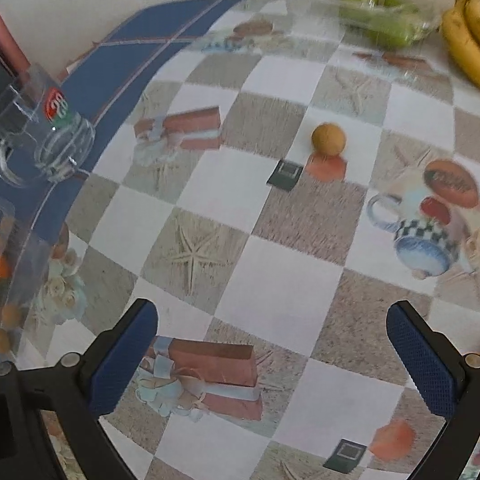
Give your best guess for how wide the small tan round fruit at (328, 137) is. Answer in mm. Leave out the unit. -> 25
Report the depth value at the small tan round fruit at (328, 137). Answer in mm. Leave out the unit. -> 185
